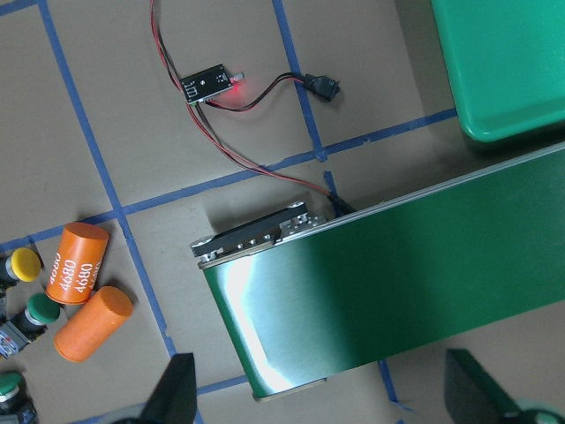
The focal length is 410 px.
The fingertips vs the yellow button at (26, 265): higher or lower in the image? The fingertips are lower in the image.
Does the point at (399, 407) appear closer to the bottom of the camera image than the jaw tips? Yep.
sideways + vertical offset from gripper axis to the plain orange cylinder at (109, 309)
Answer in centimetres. It's 20.8 centimetres left and 8.0 centimetres down in the gripper's frame.
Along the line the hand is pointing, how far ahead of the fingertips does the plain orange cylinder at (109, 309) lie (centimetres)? About 28.7 centimetres, forward only.
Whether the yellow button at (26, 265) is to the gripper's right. Nope
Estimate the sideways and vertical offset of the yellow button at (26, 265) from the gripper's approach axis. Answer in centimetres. To line the gripper up with the yellow button at (26, 265) in its own frame, it should move 31.0 centimetres left and 3.5 centimetres down.
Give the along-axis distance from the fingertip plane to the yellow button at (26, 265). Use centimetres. Roughly 30.7 centimetres ahead of the tips.
